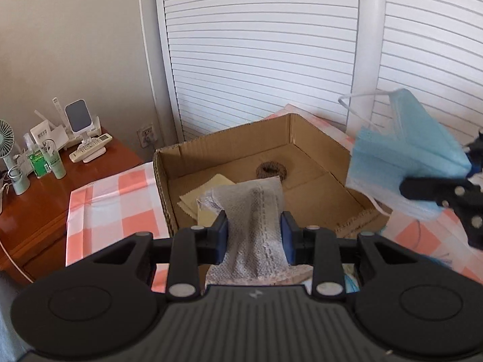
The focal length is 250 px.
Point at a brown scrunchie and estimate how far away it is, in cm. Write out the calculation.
Location: (270, 168)
Opposite edges: (256, 168), (287, 172)
Size in the image = sqrt((287 - 256)^2 + (172 - 168)^2) = 31 px
Real size: about 4.7 cm
Depth = focal length * real size / size in the image = 250 * 4.7 / 31 = 37.9 cm
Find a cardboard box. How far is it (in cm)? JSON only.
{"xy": [317, 197], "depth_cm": 35.1}
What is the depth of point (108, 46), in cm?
72.4
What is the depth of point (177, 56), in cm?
84.7
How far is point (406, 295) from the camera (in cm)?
5.0
